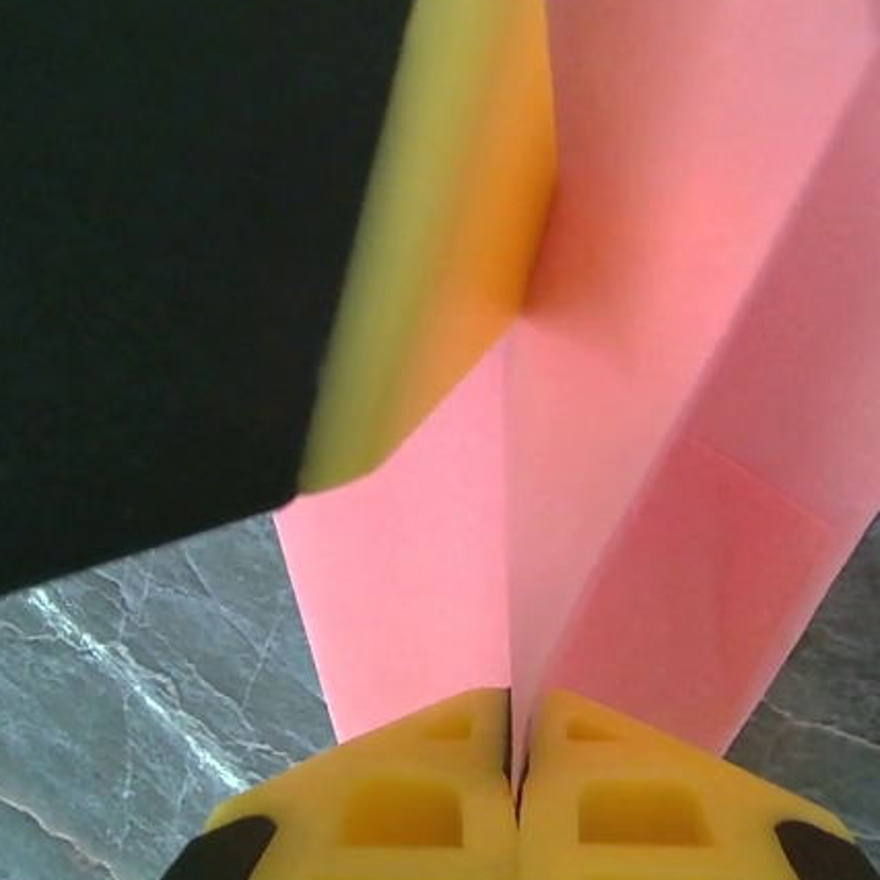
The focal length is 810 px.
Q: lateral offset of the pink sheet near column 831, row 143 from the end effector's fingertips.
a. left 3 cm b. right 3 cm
b

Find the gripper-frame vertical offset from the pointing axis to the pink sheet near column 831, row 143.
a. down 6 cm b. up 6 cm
b

